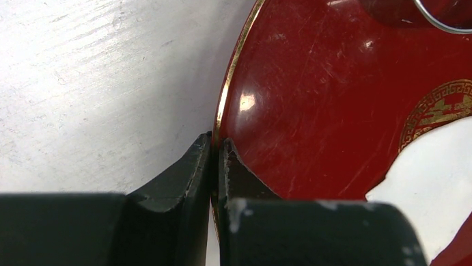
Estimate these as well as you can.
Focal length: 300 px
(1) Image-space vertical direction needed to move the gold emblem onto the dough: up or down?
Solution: down
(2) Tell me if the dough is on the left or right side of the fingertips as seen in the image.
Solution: right
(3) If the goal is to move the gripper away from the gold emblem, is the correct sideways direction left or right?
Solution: left
